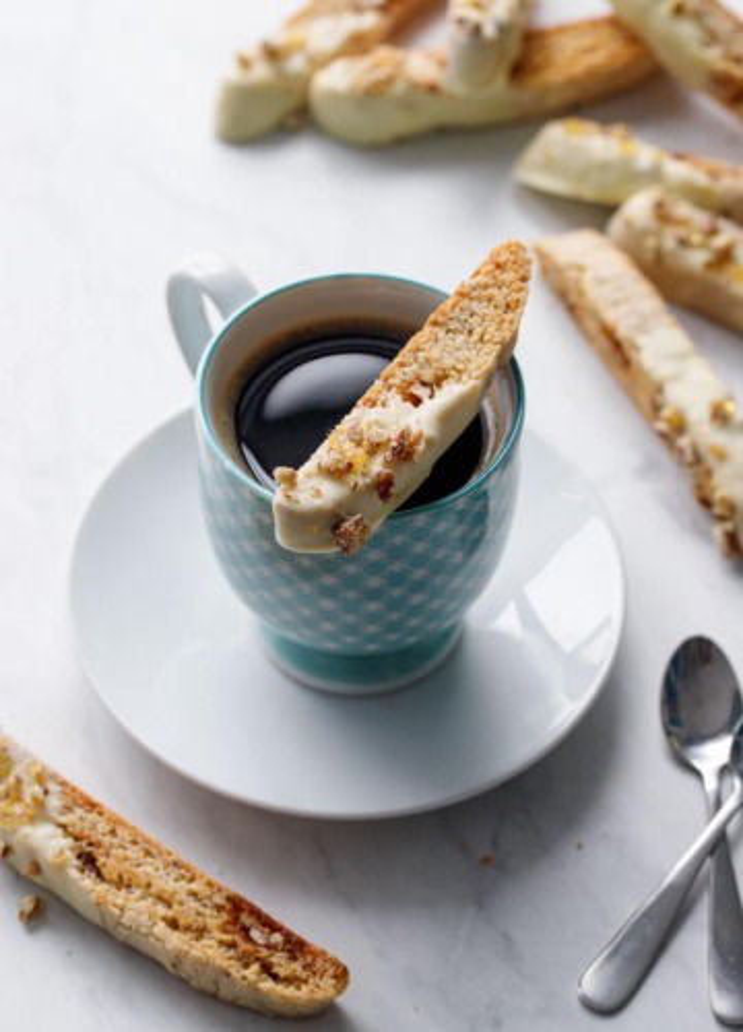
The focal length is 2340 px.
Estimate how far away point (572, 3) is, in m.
0.809
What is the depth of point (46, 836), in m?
0.573
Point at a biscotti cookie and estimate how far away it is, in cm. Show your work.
Location: (434, 106)
Edges: (314, 110), (649, 56)
Size in pixels = sqrt((649 - 314)**2 + (110 - 56)**2) = 339 px
Actual size ~ 11.1 cm
Depth = focal length * actual size / size in pixels = 2340 * 11.1 / 339 = 76.6 cm
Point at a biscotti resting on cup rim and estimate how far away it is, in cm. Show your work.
Location: (405, 411)
Edges: (298, 547), (529, 259)
Size in pixels = sqrt((529 - 298)**2 + (547 - 259)**2) = 369 px
Actual size ~ 8.5 cm
Depth = focal length * actual size / size in pixels = 2340 * 8.5 / 369 = 53.9 cm
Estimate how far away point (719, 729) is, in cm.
60.8
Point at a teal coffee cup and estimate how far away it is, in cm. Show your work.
Location: (403, 554)
Edges: (221, 261), (420, 678)
Size in pixels = sqrt((420 - 221)**2 + (678 - 261)**2) = 462 px
Actual size ~ 11.3 cm
Depth = focal length * actual size / size in pixels = 2340 * 11.3 / 462 = 57.2 cm
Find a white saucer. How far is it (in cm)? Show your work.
Location: (306, 731)
Edges: (75, 632), (607, 669)
Size in pixels = sqrt((607 - 75)**2 + (669 - 632)**2) = 533 px
Actual size ~ 13.7 cm
Depth = focal length * actual size / size in pixels = 2340 * 13.7 / 533 = 60.1 cm
